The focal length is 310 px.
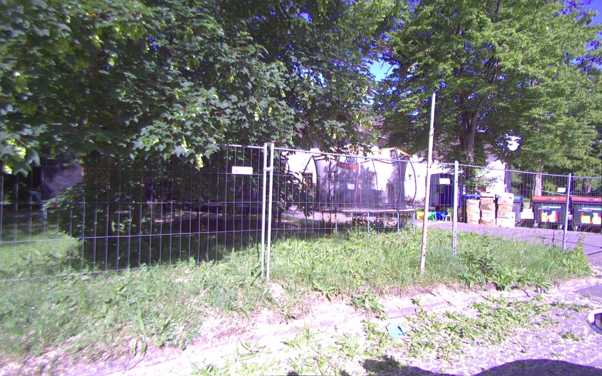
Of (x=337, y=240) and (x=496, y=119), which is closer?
(x=337, y=240)

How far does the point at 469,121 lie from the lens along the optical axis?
1646 centimetres

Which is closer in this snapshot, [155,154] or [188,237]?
[155,154]

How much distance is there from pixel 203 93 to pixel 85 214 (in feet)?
9.58

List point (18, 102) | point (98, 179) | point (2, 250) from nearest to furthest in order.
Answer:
point (18, 102), point (98, 179), point (2, 250)

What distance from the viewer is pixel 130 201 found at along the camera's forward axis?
204 inches

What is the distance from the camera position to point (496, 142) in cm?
1767

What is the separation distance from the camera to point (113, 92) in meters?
2.66

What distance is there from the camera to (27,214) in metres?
14.0

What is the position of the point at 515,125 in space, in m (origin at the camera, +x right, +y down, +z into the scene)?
(12.07, -3.55, 17.52)

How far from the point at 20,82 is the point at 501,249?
6767 millimetres

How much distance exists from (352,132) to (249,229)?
4.75 m

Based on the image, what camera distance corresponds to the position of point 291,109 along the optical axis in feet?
16.2

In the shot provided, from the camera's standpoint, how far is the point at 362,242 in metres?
7.08

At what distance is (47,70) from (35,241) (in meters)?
5.92

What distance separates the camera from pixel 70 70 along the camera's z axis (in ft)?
7.75

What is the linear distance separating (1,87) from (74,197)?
3684 millimetres

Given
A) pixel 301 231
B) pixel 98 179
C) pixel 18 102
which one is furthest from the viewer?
pixel 301 231

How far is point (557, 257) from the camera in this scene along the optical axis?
621 cm

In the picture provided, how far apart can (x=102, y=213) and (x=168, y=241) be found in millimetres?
1988

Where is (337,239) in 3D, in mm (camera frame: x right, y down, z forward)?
(887, 1211, 7917)

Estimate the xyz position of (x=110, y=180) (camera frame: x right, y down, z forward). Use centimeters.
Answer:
(-317, -15, 506)
